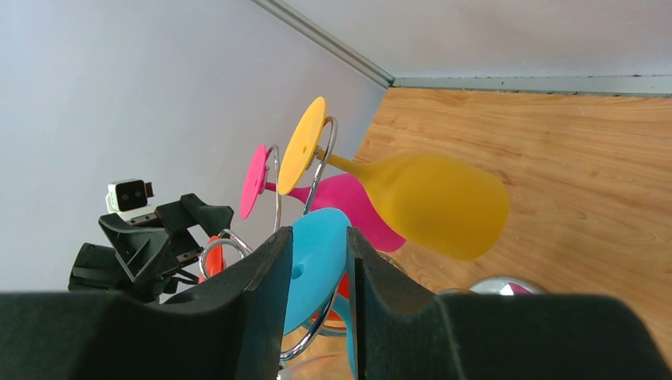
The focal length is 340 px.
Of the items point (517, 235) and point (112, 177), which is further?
point (112, 177)

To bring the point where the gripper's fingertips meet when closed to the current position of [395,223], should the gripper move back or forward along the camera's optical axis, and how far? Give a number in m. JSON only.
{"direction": "forward", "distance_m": 0.112}

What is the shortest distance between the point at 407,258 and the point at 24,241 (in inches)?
31.62

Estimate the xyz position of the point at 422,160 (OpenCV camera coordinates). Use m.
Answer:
(0.068, -0.021, 0.257)

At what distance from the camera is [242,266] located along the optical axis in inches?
3.75

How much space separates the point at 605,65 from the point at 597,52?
0.091 ft

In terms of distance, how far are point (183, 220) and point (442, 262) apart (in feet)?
1.285

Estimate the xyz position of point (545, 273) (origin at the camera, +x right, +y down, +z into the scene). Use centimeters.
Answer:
(24.7, 9.9, 39.2)

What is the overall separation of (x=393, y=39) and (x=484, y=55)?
0.626ft

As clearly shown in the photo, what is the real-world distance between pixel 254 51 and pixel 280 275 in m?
0.766

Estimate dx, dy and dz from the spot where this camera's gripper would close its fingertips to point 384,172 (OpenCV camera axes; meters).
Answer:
(0.044, -0.031, 0.104)

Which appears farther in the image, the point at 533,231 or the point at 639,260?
the point at 533,231

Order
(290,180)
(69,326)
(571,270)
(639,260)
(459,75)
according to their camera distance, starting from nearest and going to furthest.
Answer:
(69,326), (290,180), (639,260), (571,270), (459,75)

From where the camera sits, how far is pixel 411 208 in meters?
0.246

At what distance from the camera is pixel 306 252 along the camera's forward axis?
162 millimetres

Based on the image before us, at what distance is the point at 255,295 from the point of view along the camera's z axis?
80mm

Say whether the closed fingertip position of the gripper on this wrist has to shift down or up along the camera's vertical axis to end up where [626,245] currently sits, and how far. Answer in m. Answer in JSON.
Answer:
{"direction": "down", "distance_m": 0.038}

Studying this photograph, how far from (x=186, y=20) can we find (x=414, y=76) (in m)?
0.517

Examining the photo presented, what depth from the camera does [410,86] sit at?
31.42 inches

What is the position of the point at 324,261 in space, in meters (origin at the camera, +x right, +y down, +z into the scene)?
(-0.004, 0.034, 0.157)

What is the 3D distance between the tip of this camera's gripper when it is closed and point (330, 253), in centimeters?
1.5

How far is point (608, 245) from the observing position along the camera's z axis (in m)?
0.351

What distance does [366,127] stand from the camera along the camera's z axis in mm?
946

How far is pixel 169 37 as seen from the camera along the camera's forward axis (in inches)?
27.97

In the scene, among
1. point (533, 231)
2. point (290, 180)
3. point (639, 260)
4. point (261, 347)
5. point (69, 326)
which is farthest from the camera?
point (533, 231)

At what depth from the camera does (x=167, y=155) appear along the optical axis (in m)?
0.777

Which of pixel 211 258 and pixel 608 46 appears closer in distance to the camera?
pixel 211 258
